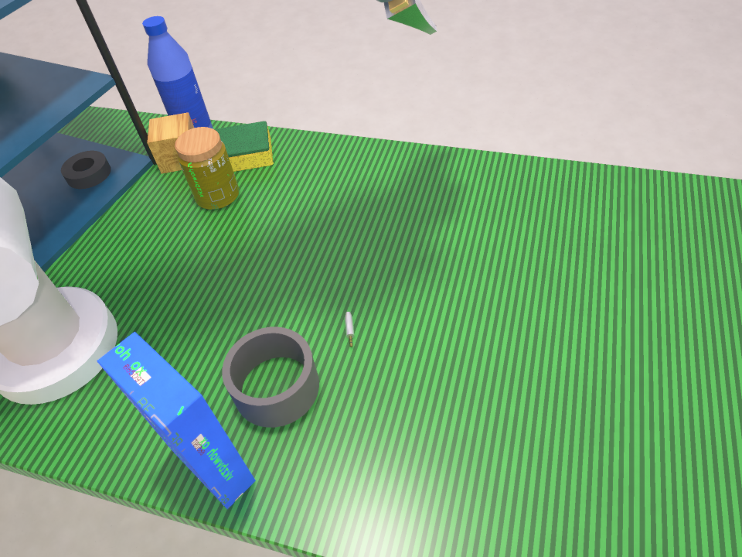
Operator: I need to know which of the jar seen at 207,168 and the box seen at 178,417 is farther from the camera.
Robot: jar
Operator: How far is it from the bottle seen at 174,74 over to the jar seen at 207,168 (cm)? Leave out the unit.
Robot: 18.0
Operator: Is the spot at pixel 335,157 at a shallower depth than the spot at pixel 53,122? Answer yes or no.
Robot: no
Operator: how far between the spot at pixel 218,474 and the spot at pixel 363,485
Answer in cm. Leave out the unit.
Robot: 13.6
